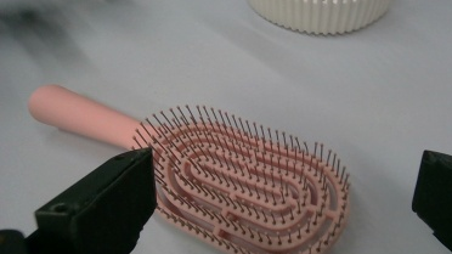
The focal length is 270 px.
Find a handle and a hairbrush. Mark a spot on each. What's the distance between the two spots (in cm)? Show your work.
Handle: pixel (60, 108), depth ≈ 17.8 cm
Hairbrush: pixel (253, 188), depth ≈ 14.7 cm
Offset in the image plane ≈ 14.0 cm
Depth offset = 17.8 - 14.7 = 3.1 cm
Straight-line distance = √(offset in the image plane² + depth offset²) = √(14.0² + 3.1²) = 14.3 cm
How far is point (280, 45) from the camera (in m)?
0.234
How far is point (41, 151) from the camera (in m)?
0.195
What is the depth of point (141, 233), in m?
0.151
